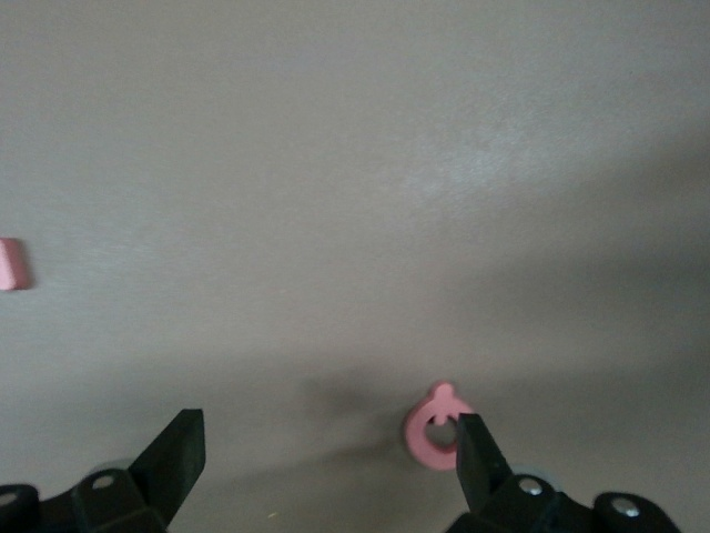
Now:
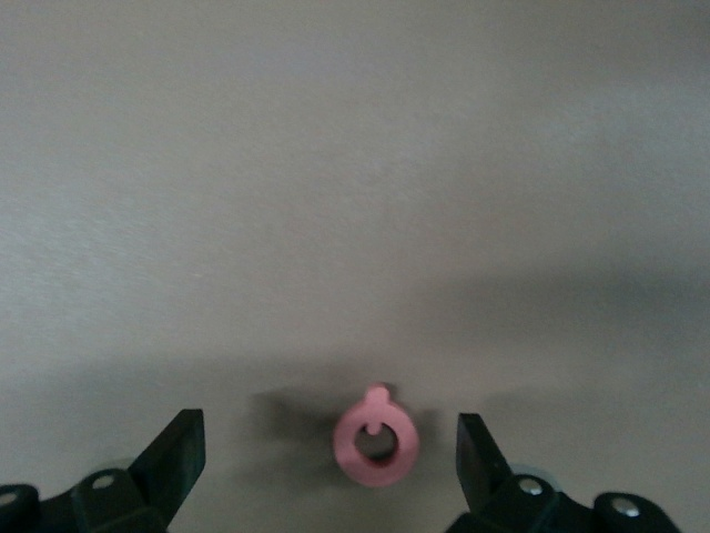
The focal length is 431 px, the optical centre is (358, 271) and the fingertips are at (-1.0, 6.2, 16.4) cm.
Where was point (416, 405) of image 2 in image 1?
[475, 398]
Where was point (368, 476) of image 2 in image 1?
[438, 461]
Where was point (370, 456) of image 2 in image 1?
[438, 444]
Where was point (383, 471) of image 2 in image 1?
[449, 456]
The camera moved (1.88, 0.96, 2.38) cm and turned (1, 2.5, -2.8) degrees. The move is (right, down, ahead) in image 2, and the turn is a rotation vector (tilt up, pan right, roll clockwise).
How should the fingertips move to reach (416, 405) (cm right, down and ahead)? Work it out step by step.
Match in image 1: (475, 398)
Lens distortion: small
Without the rotation = (475, 398) rotated by (-1, -2.5, 2.8) degrees = (449, 410)
Parallax in x = 449 - 416 = 33 px
Pixels from centre = 449 - 358 = 91 px
Depth = (focal length × move right - pixels from centre × move ahead) / parallax = (431 × 1.88 - 91 × 2.38) / 33 = (810.28 - 216.58) / 33 = 593.7 / 33 = 18.0 cm
Right of the camera = (x - centre x) × depth / focal length = (416 - 358) × 18.0 / 431 = 2.4 cm
Down from the camera = (y - centre y) × depth / focal length = (405 - 271) × 18.0 / 431 = 5.6 cm
Offset = (right, down, depth) - fingertips = (2.4, 5.6, 18.0) - (-1.0, 6.2, 16.4) = (3.4, -0.6, 1.6) cm
Would the fingertips close on that exact spot? no
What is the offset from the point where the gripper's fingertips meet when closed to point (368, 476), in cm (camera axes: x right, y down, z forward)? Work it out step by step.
Match in image 1: (438, 461)
Lens distortion: small
Without the rotation = (438, 461) rotated by (-1, -2.5, 2.8) degrees = (410, 472)
Parallax in x = 410 - 368 = 42 px
Pixels from centre = 410 - 358 = 52 px
Depth = (focal length × move right - pixels from centre × move ahead) / parallax = (431 × 1.88 - 52 × 2.38) / 42 = (810.28 - 123.76) / 42 = 686.52 / 42 = 16.3 cm
Right of the camera = (x - centre x) × depth / focal length = (368 - 358) × 16.3 / 431 = 0.4 cm
Down from the camera = (y - centre y) × depth / focal length = (476 - 271) × 16.3 / 431 = 7.8 cm
Offset = (right, down, depth) - fingertips = (0.4, 7.8, 16.3) - (-1.0, 6.2, 16.4) = (1.4, 1.6, -0.1) cm
Would the fingertips close on that exact spot? maybe
